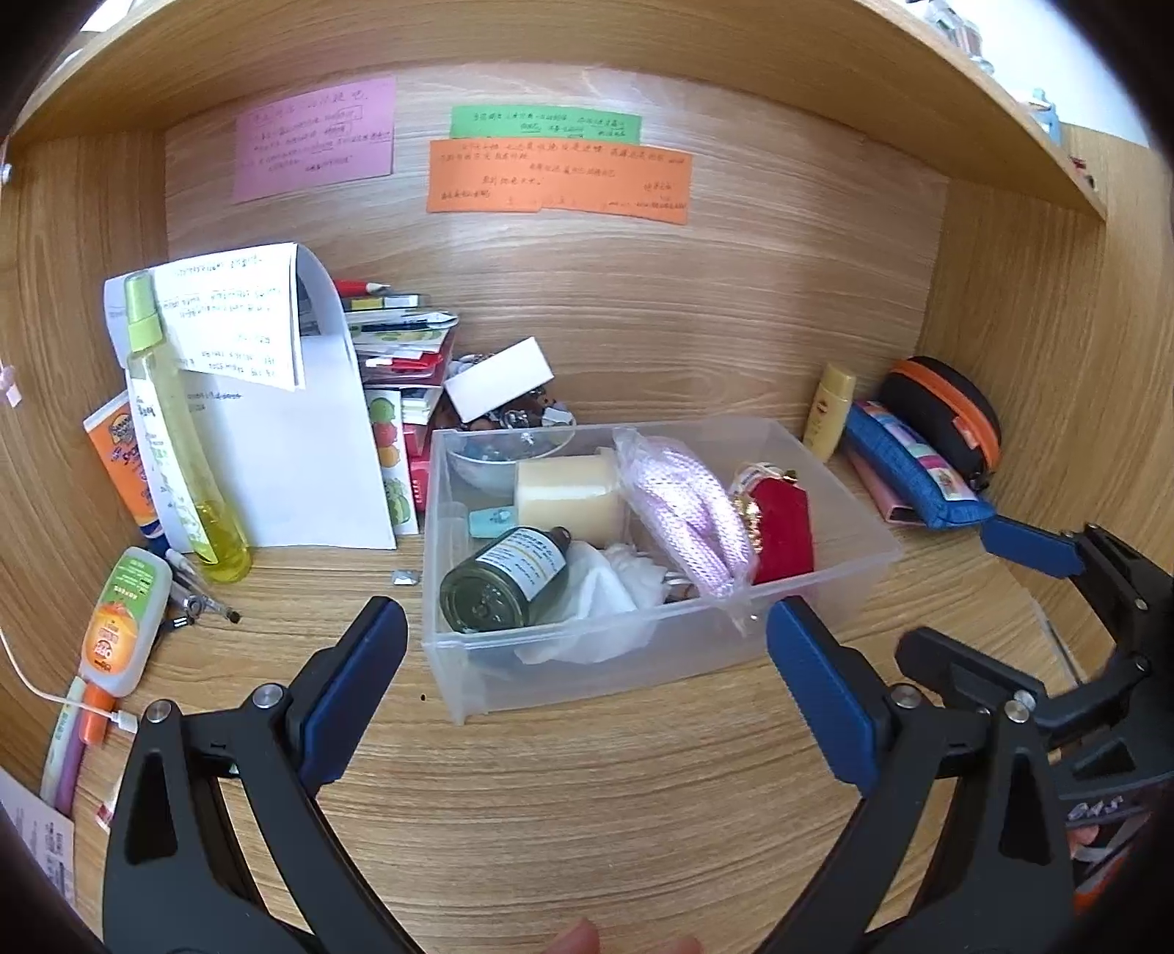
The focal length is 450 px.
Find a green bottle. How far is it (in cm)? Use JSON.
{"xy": [503, 588], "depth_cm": 16.9}
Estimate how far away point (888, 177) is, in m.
0.305
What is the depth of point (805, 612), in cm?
9.7
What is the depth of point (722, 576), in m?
0.165
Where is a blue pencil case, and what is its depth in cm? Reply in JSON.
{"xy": [890, 445], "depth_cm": 35.4}
